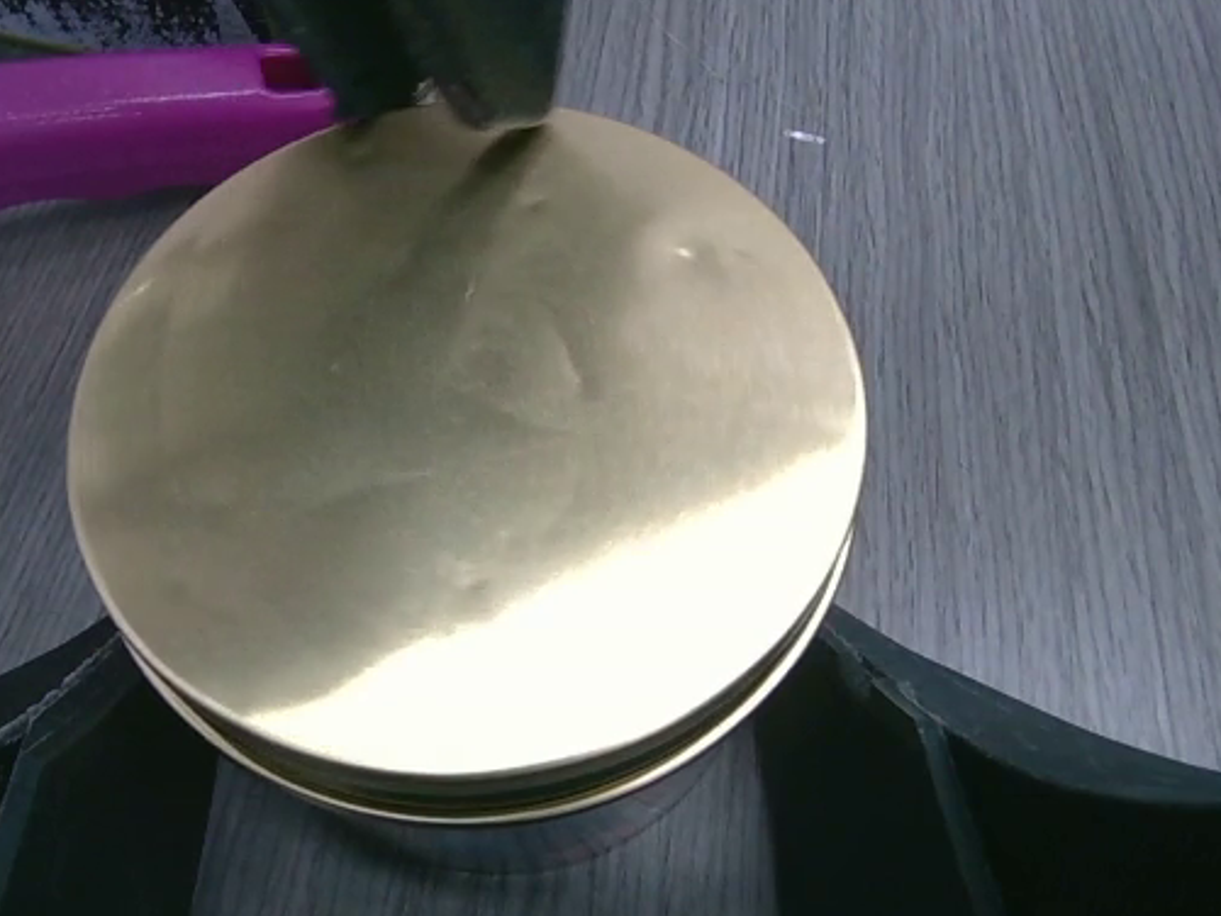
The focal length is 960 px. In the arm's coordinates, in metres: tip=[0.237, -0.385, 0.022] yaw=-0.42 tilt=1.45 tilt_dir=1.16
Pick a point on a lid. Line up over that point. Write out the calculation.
Lid: at (469, 429)
Where the gripper would land: (495, 594)
Error right in the image ≈ 0.005 m, ignoring height (the point only appears left of the landing spot because of the viewpoint)
Error up in the image ≈ -0.011 m, ignoring height (the point only appears above the landing spot because of the viewpoint)
Image right, in the arm's axes = (cos(yaw), sin(yaw)) = (cos(-0.42), sin(-0.42)) = (0.913, -0.408)
Image up, in the arm's axes = (-sin(yaw), cos(yaw)) = (0.408, 0.913)
Move = error right * image right + error up * image up = 0.005 * (0.913, -0.408) + (-0.011) * (0.408, 0.913) = (0.000, -0.012) m
New position = tip + move = (0.237, -0.385) + (0.000, -0.012) = (0.237, -0.397) m
Length of the move = sqrt(0.000^2 + (-0.012)^2) = 0.012 m
Lined up already (within 0.02 m)? 0.012 < 0.02, so yes
